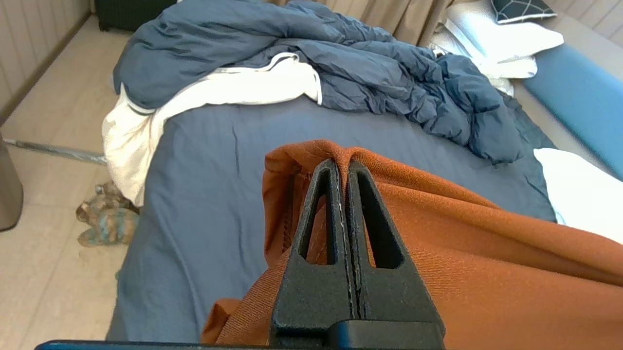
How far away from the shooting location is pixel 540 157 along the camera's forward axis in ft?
4.663

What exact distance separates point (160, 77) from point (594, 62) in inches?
78.68

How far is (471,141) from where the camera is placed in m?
1.229

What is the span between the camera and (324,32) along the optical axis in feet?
3.676

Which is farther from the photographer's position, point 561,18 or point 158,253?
point 561,18

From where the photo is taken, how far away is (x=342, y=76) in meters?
1.082

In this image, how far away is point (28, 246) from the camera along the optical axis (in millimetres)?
1127

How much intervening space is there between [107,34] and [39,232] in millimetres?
1596

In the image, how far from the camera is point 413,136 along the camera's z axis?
45.52 inches

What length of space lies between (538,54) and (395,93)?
1.263 metres

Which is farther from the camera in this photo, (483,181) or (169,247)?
(483,181)

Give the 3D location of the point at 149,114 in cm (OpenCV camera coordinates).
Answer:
(-45.3, -17.9, 87.8)

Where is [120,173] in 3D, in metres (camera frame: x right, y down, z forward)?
(-0.636, -0.016, 1.047)

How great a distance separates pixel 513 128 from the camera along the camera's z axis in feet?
3.865

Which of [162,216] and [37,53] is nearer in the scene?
[162,216]

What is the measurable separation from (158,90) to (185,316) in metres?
0.584

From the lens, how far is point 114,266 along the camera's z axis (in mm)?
1175

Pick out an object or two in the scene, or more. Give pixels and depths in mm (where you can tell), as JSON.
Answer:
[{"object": "rumpled dark blue duvet", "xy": [340, 58], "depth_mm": 1082}, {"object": "garment", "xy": [486, 253]}, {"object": "bed", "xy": [204, 194], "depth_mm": 681}]
